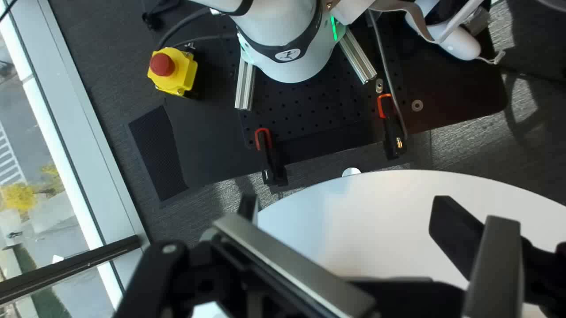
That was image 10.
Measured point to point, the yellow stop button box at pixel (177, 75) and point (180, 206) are 1025 mm apart.
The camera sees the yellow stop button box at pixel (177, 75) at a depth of 602 mm.
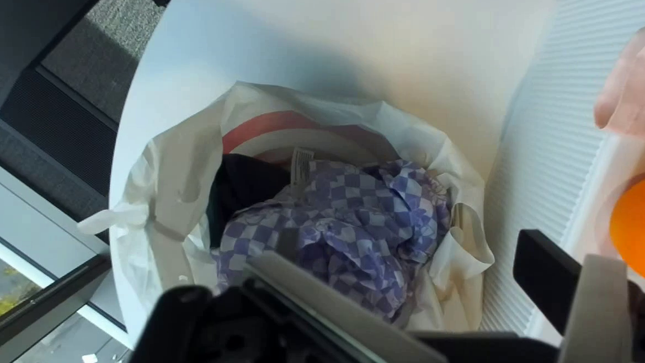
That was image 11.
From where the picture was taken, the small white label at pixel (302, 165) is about 426 mm away.
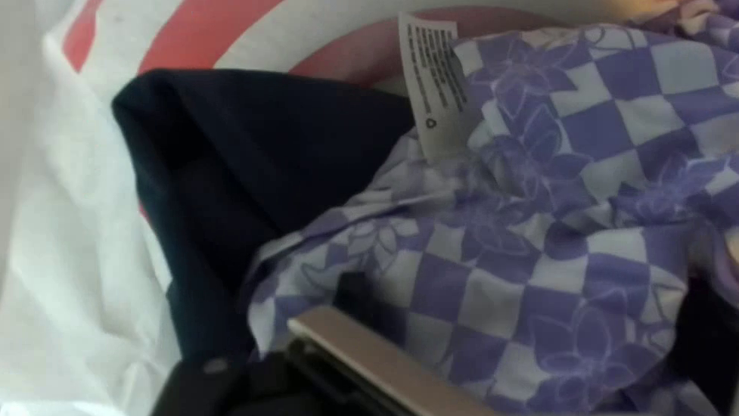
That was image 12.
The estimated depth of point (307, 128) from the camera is 172 mm.
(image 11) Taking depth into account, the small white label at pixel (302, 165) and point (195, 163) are 135 mm apart.
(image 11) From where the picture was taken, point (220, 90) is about 450 mm away.
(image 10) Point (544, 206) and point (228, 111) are 565 mm apart.
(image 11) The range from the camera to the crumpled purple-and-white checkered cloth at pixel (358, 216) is 371 mm.
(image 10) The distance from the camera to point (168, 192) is 1518 mm.
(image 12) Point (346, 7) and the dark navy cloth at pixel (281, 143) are 51 mm apart.
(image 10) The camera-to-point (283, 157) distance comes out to 621 mm.
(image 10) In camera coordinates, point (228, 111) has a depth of 640 mm.
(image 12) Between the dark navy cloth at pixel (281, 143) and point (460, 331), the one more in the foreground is point (460, 331).
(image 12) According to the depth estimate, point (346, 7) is 183 mm from the camera.
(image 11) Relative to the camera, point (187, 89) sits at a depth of 453 mm.
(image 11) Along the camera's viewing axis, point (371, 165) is 426 mm out.
